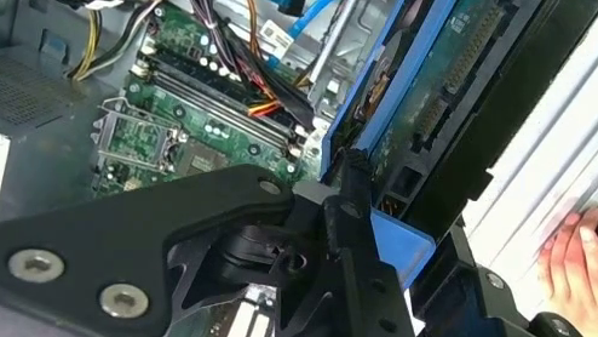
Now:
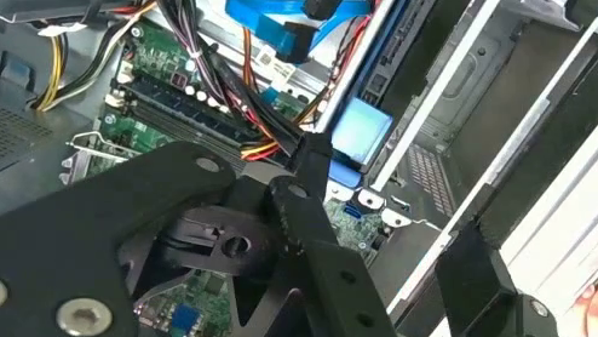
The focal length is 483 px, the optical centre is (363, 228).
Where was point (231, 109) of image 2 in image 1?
[240, 74]
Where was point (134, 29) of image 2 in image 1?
[157, 9]
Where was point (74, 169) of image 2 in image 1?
[103, 129]
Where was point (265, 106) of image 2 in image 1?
[269, 71]
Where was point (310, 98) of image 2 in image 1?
[305, 67]
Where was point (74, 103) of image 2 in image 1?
[103, 75]
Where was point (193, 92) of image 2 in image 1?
[206, 63]
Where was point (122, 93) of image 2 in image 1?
[146, 64]
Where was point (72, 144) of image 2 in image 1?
[102, 108]
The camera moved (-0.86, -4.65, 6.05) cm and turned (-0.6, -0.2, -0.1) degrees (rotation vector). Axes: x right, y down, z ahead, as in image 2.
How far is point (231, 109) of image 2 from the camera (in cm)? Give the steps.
Same point in image 1: (240, 74)
Lens distortion: small
Without the rotation = (240, 74) rotated by (0.6, 0.2, 0.1) degrees = (242, 68)
Parallax in y = 68 − 109 = -41 px
Pixels from centre = 68 − 228 = -160 px
Depth = (focal length × move down − pixels from centre × move ahead) / parallax = (483 × (-4.65) − (-160) × 6.05) / (-41) = (-2245.95 − (-968)) / (-41) = -1277.95 / (-41) = 31.2 cm
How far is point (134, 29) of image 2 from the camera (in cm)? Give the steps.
Same point in image 1: (157, 9)
Lens distortion: small
Without the rotation = (157, 9) rotated by (0.6, 0.2, 0.1) degrees = (158, 3)
Parallax in y = 3 − 29 = -26 px
Pixels from centre = 3 − 228 = -225 px
Depth = (focal length × move down − pixels from centre × move ahead) / parallax = (483 × (-4.65) − (-225) × 6.05) / (-26) = (-2245.95 − (-1361.25)) / (-26) = -884.7 / (-26) = 34.0 cm
